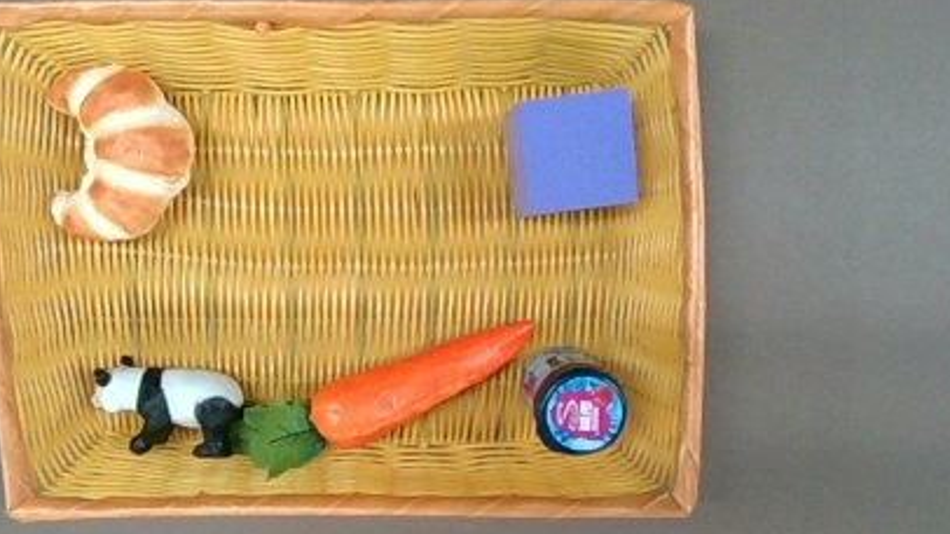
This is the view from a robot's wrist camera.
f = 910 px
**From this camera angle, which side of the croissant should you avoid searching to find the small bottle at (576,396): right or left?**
left

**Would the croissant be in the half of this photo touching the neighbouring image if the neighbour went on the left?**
yes

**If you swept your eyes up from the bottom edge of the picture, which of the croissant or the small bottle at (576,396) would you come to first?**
the small bottle

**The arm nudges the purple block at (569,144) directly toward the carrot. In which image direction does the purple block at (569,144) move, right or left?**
left

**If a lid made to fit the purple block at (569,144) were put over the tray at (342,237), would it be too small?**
yes

